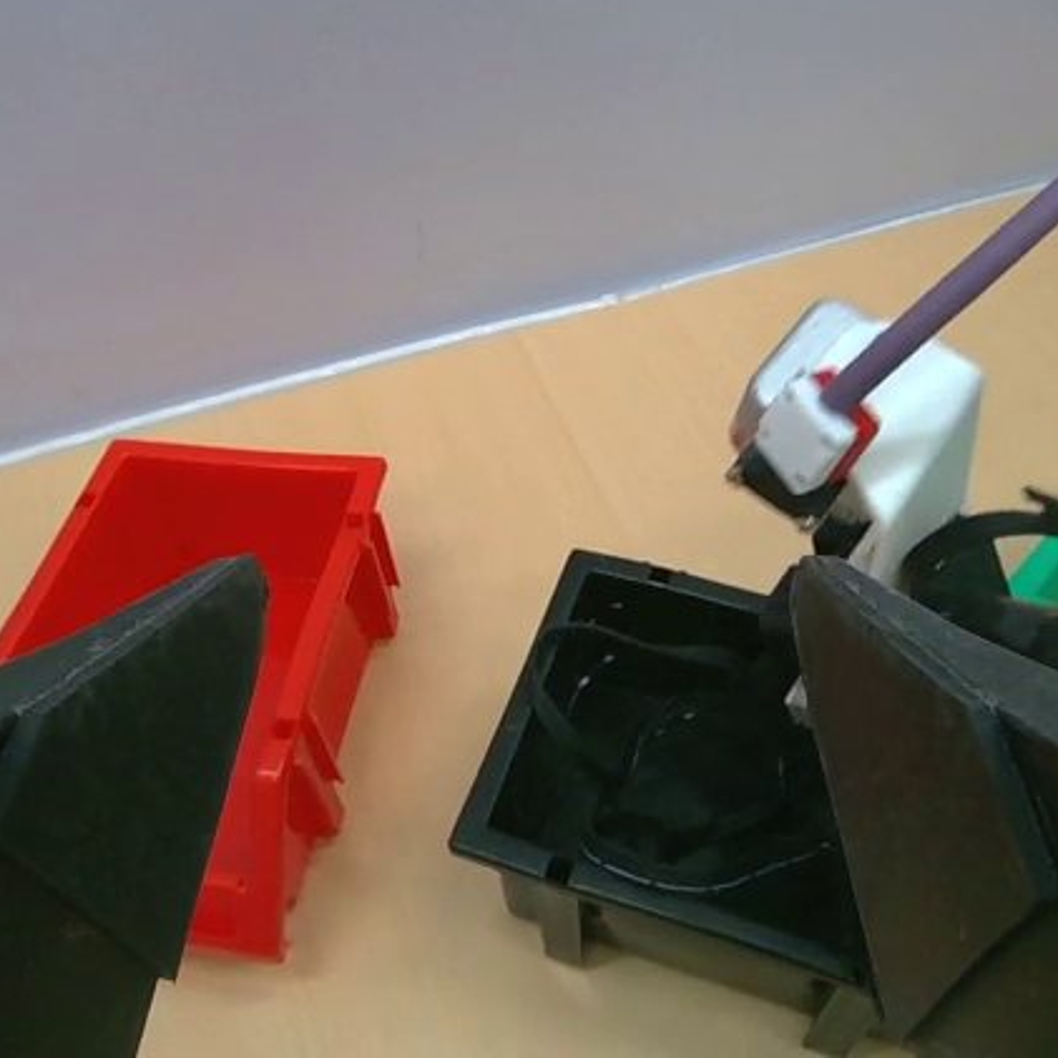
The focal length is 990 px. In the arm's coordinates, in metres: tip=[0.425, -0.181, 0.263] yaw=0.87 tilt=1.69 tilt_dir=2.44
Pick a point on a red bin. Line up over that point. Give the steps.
Red bin: at (232, 531)
Where the gripper would land: (577, 1055)
Offset right in the image ≈ -0.147 m
Offset up in the image ≈ 0.194 m
Image right, in the arm's axes = (cos(yaw), sin(yaw)) = (cos(0.87), sin(0.87)) = (0.645, 0.764)
Image up, in the arm's axes = (-sin(yaw), cos(yaw)) = (-0.764, 0.645)
Move = offset right × image right + offset up × image up = -0.147 × (0.645, 0.764) + 0.194 × (-0.764, 0.645) = (-0.243, 0.013) m
Target = tip + move = (0.425, -0.181) + (-0.243, 0.013) = (0.182, -0.168) m
Length of the move = √((-0.243)² + 0.013²) = 0.243 m
Lined up already (within 0.02 m)? 0.243 ≥ 0.02, so no
